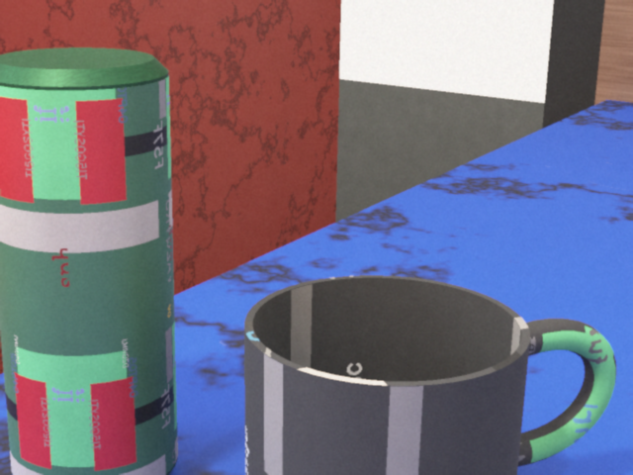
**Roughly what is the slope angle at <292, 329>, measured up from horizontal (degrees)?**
90°

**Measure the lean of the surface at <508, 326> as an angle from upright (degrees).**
0°

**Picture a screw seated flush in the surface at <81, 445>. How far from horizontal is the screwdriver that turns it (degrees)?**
0°

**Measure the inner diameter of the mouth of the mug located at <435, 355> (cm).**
7.5 centimeters

